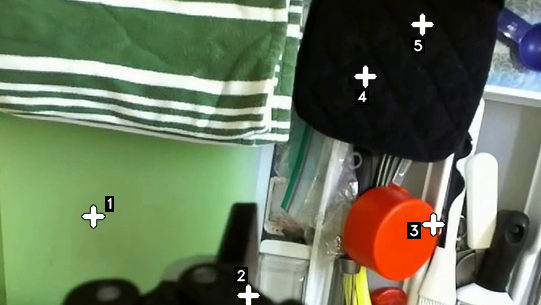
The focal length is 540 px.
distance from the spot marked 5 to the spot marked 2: 433 millimetres
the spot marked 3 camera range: 523 millimetres
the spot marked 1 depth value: 615 millimetres
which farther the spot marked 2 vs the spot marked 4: the spot marked 4
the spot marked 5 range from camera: 489 millimetres
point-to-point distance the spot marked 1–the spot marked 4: 340 millimetres
